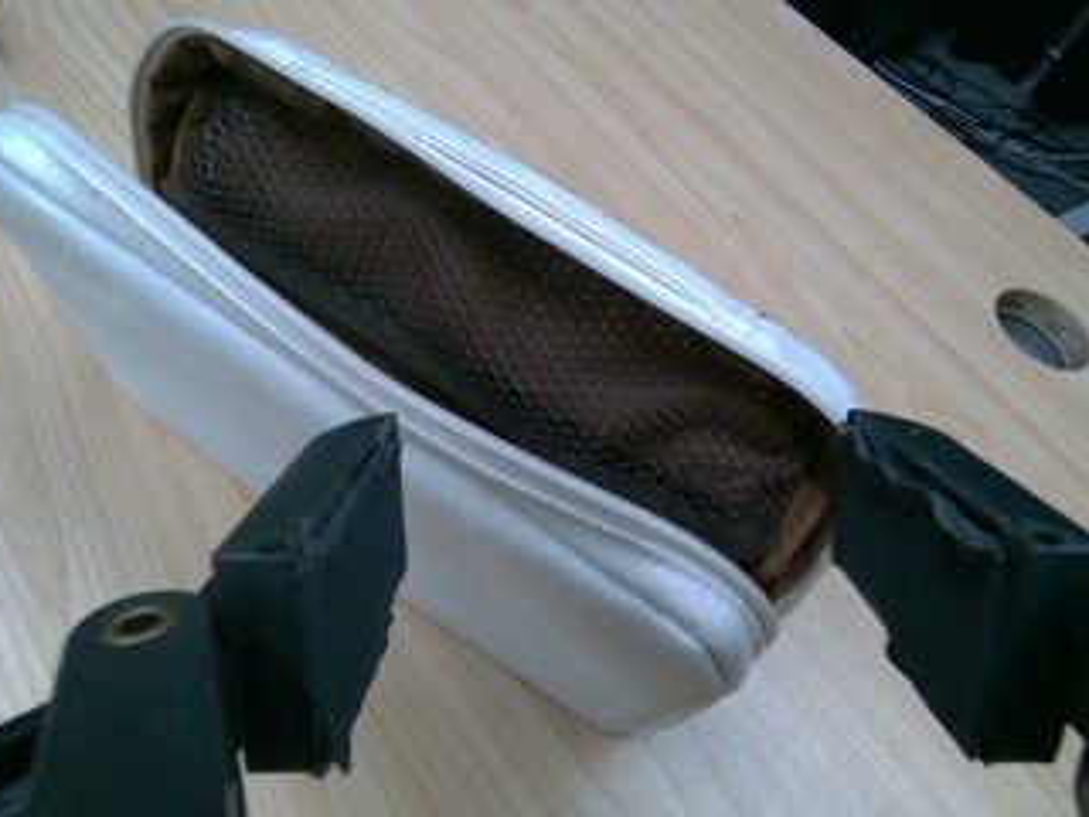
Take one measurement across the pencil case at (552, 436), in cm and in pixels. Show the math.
Actual span ≈ 22.1 cm
Edge pixels: (136, 159), (796, 599)
Span in the image = √((796 - 136)² + (599 - 159)²) = 793 px
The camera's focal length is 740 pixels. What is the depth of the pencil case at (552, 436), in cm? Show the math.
Distance = focal length · actual span / span in the image = 740 · 22.1 / 793 = 20.6 cm
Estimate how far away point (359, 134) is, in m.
0.191
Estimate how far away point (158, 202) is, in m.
0.136
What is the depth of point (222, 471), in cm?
22.5
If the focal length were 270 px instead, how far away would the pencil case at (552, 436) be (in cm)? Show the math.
Distance = focal length · actual span / span in the image = 270 · 22.1 / 793 = 7.5 cm
